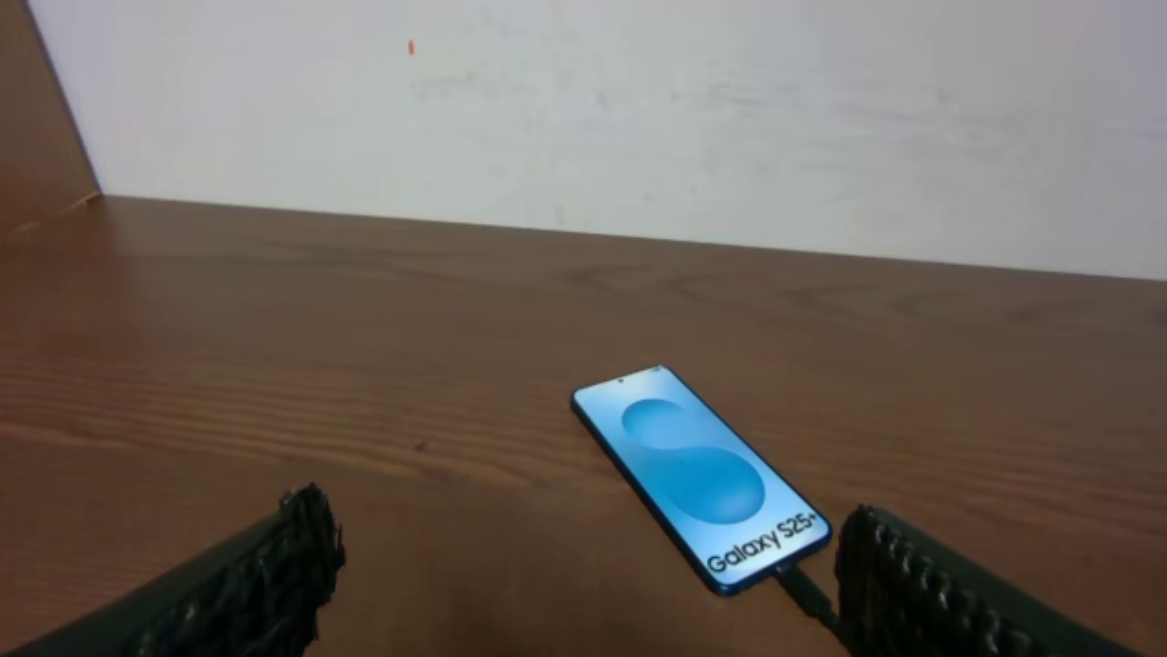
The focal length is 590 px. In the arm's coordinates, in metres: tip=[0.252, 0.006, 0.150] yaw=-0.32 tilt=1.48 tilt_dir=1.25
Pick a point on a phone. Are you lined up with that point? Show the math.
Phone: at (739, 521)
Spot straight below the gripper: below the picture
Offset right in the picture ≈ 0.087 m
Offset up in the picture ≈ 0.142 m
Picture right, in the arm's axes = (cos(yaw), sin(yaw)) = (cos(-0.32), sin(-0.32)) = (0.949, -0.315)
Picture up, in the arm's axes = (-sin(yaw), cos(yaw)) = (0.315, 0.949)
Move = offset right * picture right + offset up * picture up = 0.087 * (0.949, -0.315) + 0.142 * (0.315, 0.949) = (0.127, 0.107) m
New position = tip + move = (0.252, 0.006) + (0.127, 0.107) = (0.379, 0.113) m
Distance to move = sqrt(0.127^2 + 0.107^2) = 0.166 m
Lined up (within 0.02 m)? 0.166 >= 0.02, so no
